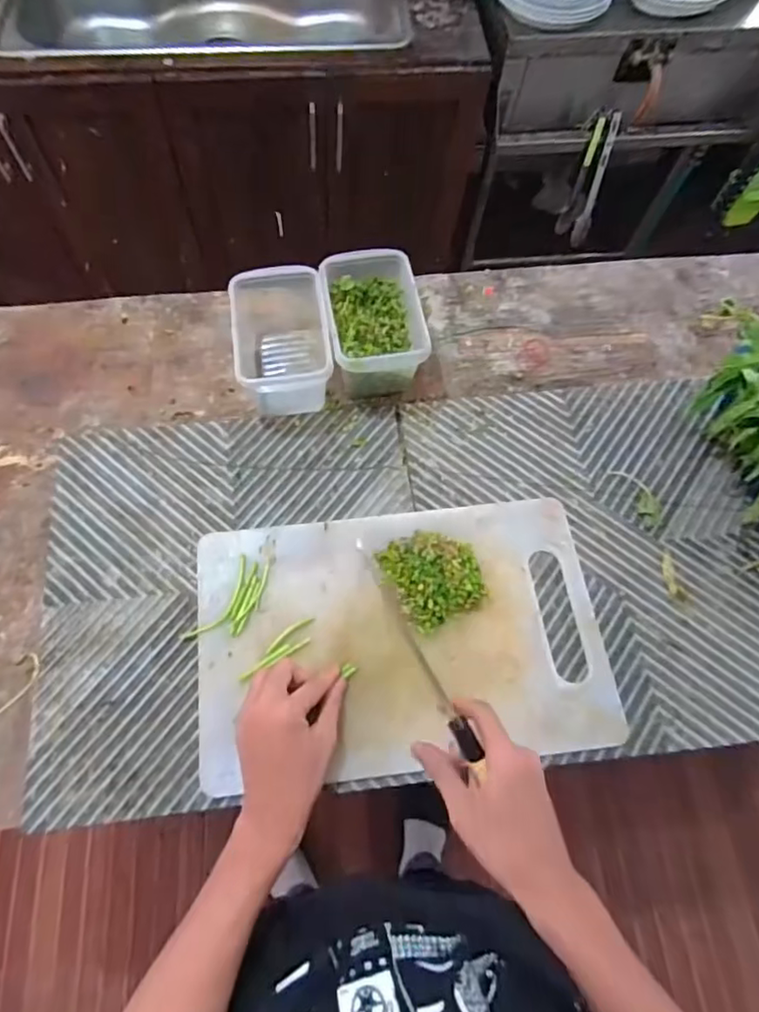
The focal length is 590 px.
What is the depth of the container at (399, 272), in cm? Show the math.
Edges: (364, 250), (390, 393)
Real size ≈ 17.1 cm
Apparent size = √((390 - 364)² + (393 - 250)²) = 145 px
Depth = focal length × real size / apparent size = 590 × 17.1 / 145 = 69.6 cm
